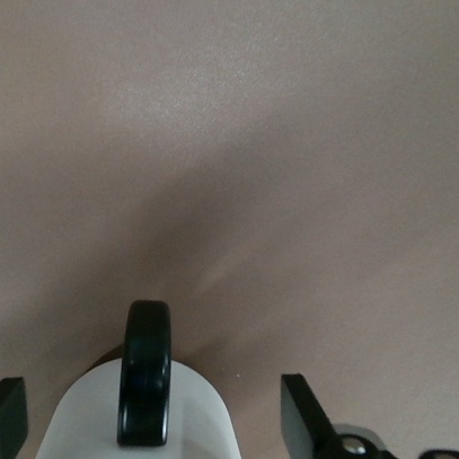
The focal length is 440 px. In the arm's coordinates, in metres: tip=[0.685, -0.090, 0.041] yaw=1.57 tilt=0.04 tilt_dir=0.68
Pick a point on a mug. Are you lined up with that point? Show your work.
Mug: pixel (90, 426)
Spot straight below the gripper: (154, 382)
Error right in the picture ≈ -0.024 m
Error up in the picture ≈ -0.013 m
Picture right, in the arm's axes = (cos(yaw), sin(yaw)) = (cos(1.57), sin(1.57)) = (0.001, 1.000)
Picture up, in the arm's axes = (-sin(yaw), cos(yaw)) = (-1.000, 0.001)
Move = error right × picture right + error up × picture up = -0.024 × (0.001, 1.000) + (-0.013) × (-1.000, 0.001) = (0.013, -0.024) m
Goal = tip + move = (0.685, -0.090) + (0.013, -0.024) = (0.698, -0.114) m
Distance to move = √(0.013² + (-0.024)²) = 0.027 m
Lined up (within 0.02 m)? 0.027 ≥ 0.02, so no
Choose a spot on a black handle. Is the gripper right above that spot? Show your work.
Black handle: pixel (147, 369)
Spot straight below the gripper: (154, 382)
Error right in the picture ≈ -0.002 m
Error up in the picture ≈ 0.014 m
Picture right, in the arm's axes = (cos(yaw), sin(yaw)) = (cos(1.57), sin(1.57)) = (0.001, 1.000)
Picture up, in the arm's axes = (-sin(yaw), cos(yaw)) = (-1.000, 0.001)
Move = error right × picture right + error up × picture up = -0.002 × (0.001, 1.000) + 0.014 × (-1.000, 0.001) = (-0.014, -0.002) m
Goal = tip + move = (0.685, -0.090) + (-0.014, -0.002) = (0.671, -0.092) m
Distance to move = √((-0.014)² + (-0.002)²) = 0.014 m
Lined up (within 0.02 m)? 0.014 < 0.02, so yes
